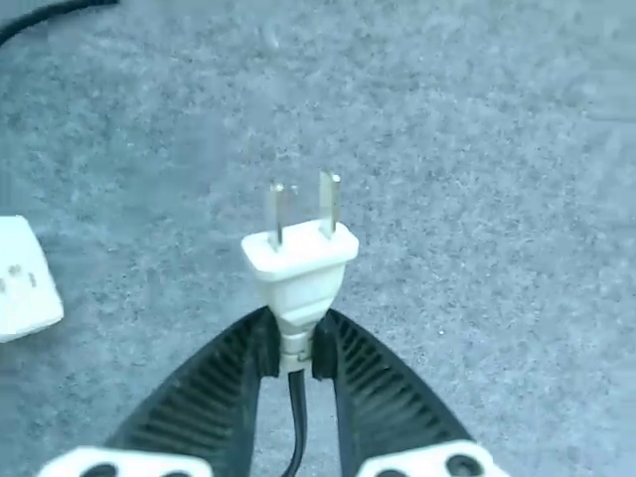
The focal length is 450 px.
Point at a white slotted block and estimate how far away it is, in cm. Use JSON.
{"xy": [22, 281], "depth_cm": 18.4}
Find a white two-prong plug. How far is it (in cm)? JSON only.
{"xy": [299, 260], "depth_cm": 10.2}
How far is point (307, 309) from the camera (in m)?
0.114
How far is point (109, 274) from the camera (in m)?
0.204
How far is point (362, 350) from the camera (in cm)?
10.7
